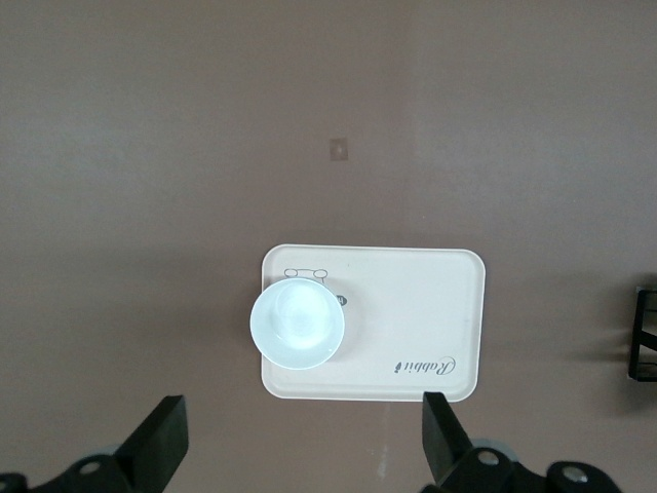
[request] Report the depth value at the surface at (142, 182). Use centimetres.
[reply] 54 centimetres
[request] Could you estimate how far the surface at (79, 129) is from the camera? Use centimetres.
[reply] 53 centimetres
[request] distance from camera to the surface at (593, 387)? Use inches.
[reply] 22 inches
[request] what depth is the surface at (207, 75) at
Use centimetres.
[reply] 52 centimetres
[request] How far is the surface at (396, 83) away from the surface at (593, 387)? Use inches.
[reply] 20 inches
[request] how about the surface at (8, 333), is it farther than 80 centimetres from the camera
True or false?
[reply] False
